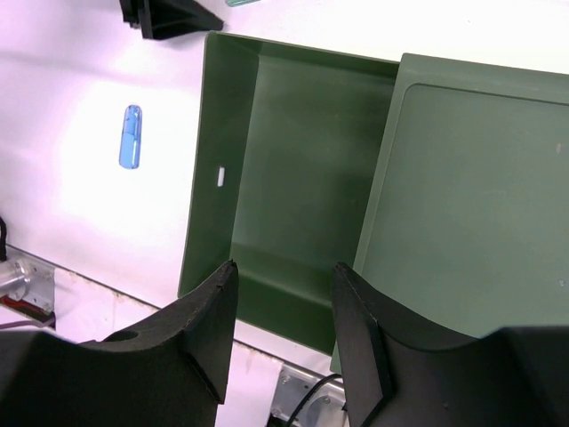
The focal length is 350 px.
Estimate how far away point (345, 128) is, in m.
0.25
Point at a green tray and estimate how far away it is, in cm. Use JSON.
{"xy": [302, 169], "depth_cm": 27.2}
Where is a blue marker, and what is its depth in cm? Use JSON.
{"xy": [130, 136], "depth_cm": 47.0}
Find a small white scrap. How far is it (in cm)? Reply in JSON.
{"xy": [220, 175], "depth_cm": 25.9}
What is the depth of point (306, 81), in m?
0.26
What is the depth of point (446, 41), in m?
0.35
